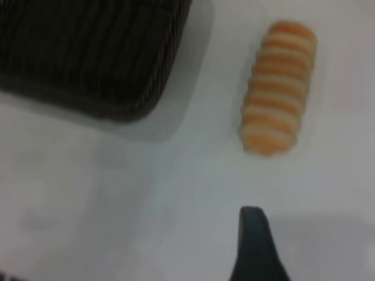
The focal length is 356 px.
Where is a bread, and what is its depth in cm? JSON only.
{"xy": [280, 87], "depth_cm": 37.0}
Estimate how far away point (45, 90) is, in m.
0.354
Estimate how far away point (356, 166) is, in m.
0.377
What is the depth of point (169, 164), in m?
0.414
